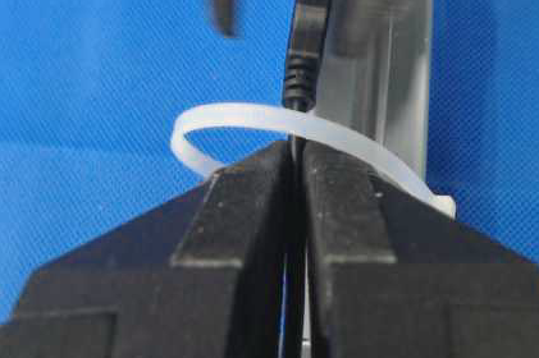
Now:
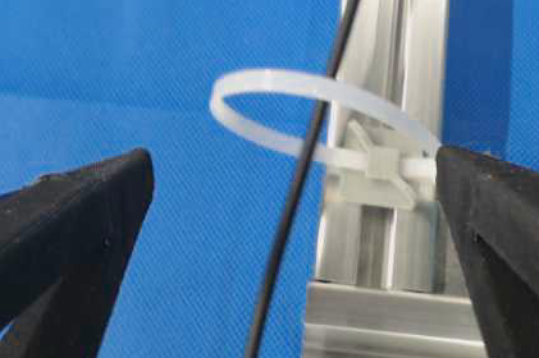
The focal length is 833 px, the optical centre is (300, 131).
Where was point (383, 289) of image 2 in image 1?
hidden
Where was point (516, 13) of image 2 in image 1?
[501, 47]
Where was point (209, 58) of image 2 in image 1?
[174, 97]
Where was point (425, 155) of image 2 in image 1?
hidden
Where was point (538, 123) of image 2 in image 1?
[527, 163]
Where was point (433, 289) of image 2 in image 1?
hidden
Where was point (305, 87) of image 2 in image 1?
[266, 119]
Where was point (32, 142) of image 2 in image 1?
out of view
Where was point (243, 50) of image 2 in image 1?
[212, 88]
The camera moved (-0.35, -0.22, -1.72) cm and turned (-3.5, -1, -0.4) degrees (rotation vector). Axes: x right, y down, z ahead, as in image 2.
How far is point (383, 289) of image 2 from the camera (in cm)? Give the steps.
Same point in image 1: hidden, so can't triangulate
Depth by eye: about 20.2 cm
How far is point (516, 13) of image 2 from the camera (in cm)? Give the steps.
Same point in image 1: (501, 47)
Lens distortion: small
Without the rotation = (501, 47) rotated by (3.5, 1, 0.4) degrees = (519, -4)
Parallax in y = -4 - 13 = -17 px
Pixels from centre = -4 - 131 = -135 px
Depth = (focal length * move down - pixels from centre * move ahead) / parallax = (833 * (-0.22) - (-135) * (-1.72)) / (-17) = (-183.26 - 232.2) / (-17) = -415.46 / (-17) = 24.4 cm
